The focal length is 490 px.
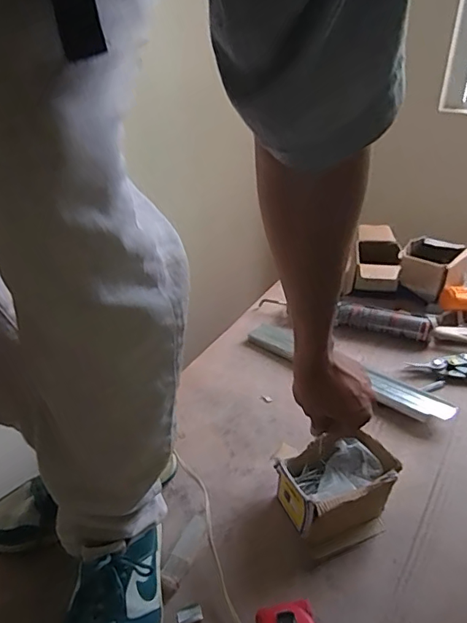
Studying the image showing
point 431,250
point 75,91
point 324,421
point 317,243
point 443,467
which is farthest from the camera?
point 431,250

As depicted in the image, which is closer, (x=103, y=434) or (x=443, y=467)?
(x=103, y=434)

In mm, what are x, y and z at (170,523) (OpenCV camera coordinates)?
(-85, 289, 632)

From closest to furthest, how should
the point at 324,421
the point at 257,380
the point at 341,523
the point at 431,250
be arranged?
the point at 324,421 < the point at 341,523 < the point at 257,380 < the point at 431,250

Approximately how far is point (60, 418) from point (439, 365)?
72.4 cm

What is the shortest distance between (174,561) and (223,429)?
0.260 meters

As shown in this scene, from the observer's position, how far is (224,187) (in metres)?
1.386

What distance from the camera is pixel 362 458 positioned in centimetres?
66.8

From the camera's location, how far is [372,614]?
1.781ft

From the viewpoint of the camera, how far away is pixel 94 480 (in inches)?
17.34

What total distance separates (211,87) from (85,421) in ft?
3.760

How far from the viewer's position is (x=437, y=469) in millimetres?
727

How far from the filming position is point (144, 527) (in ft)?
1.734

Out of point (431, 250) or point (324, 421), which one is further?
point (431, 250)

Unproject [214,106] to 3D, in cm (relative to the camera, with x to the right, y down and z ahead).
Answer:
(-5.4, -53.9, 135.2)

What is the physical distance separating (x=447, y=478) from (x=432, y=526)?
0.293ft

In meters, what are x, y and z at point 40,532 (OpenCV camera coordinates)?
(-0.254, 0.290, 0.599)

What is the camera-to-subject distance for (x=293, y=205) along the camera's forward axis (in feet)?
1.277

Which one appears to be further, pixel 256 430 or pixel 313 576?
pixel 256 430

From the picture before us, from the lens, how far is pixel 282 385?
0.900 meters

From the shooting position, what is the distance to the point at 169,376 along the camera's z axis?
41.0 centimetres

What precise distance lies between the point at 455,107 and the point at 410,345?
30.53 inches

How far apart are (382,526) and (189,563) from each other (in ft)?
0.850
